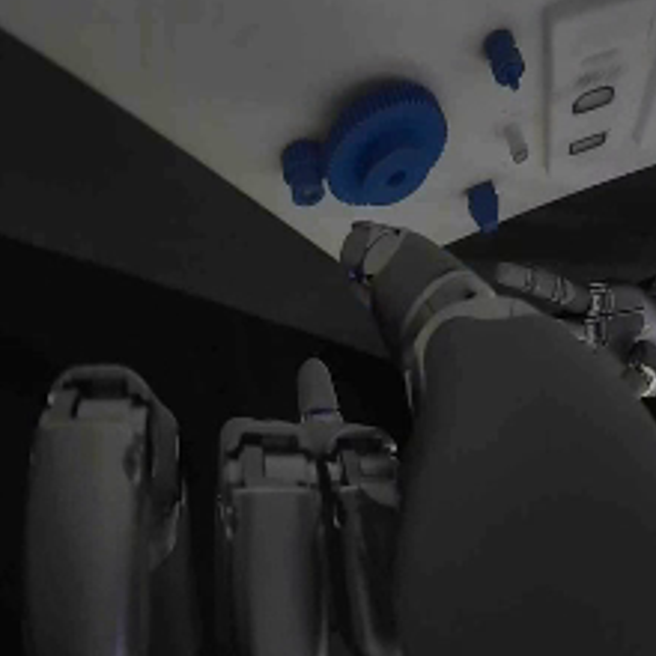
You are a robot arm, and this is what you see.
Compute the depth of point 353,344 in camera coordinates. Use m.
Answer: Maybe 0.547 m.
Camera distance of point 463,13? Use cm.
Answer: That's 13.5 cm.
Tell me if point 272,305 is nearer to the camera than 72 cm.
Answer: yes
